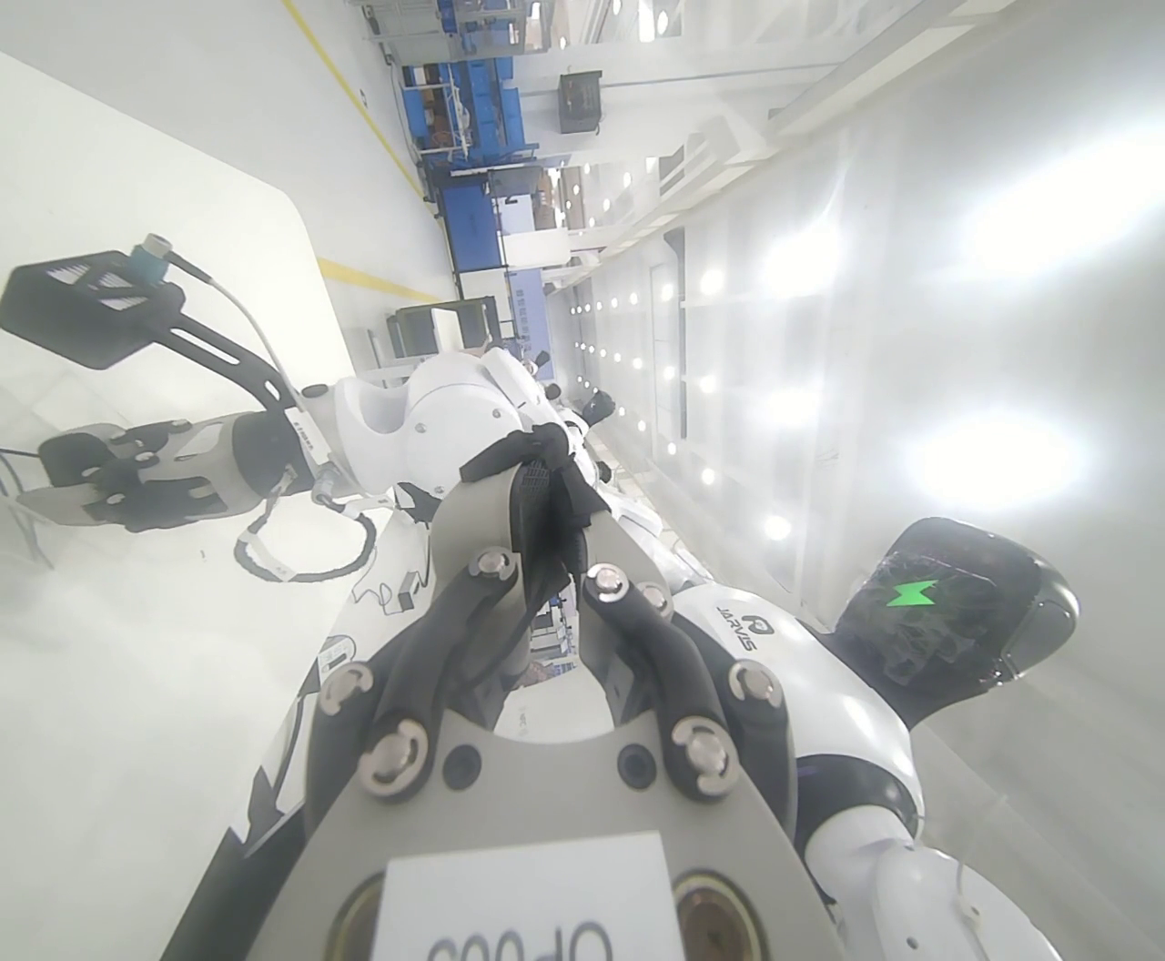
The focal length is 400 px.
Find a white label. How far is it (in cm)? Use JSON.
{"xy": [527, 896], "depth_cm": 4.9}
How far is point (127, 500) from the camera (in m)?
0.229
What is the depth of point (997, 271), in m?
3.223
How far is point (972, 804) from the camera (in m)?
3.147
